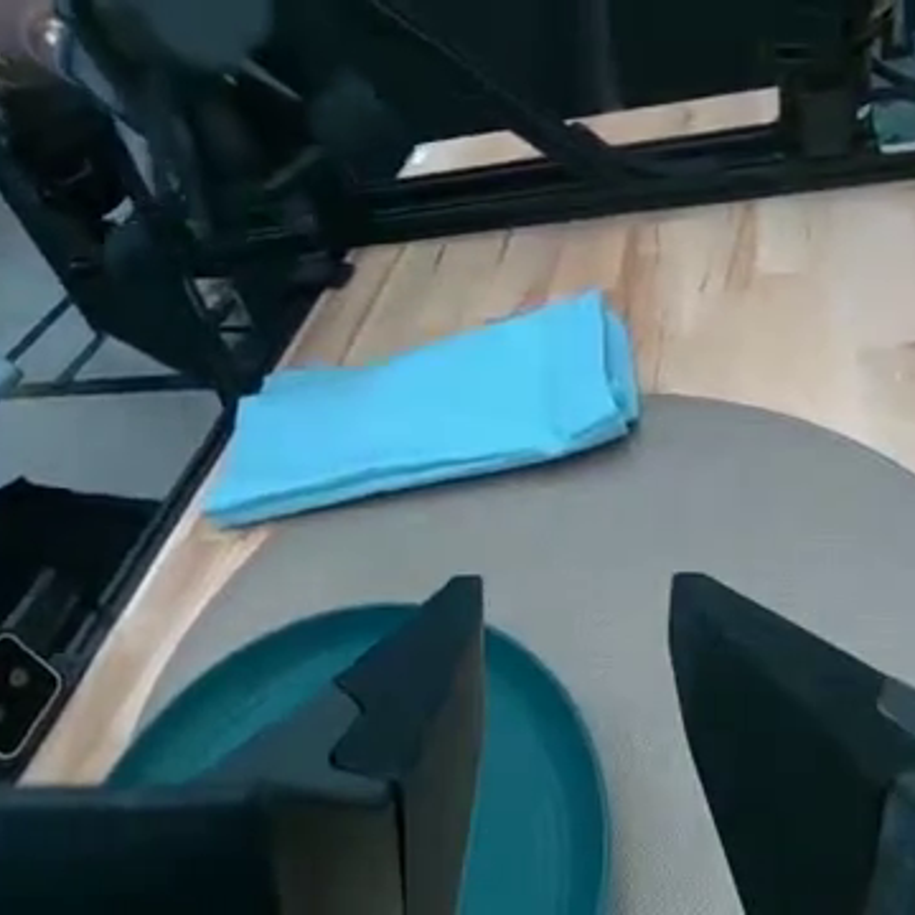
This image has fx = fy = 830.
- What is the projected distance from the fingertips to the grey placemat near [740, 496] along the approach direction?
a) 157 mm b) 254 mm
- b
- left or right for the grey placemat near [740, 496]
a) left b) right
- b
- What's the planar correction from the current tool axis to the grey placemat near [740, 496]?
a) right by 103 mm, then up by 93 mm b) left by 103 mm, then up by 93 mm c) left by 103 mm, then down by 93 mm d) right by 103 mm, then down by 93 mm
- d
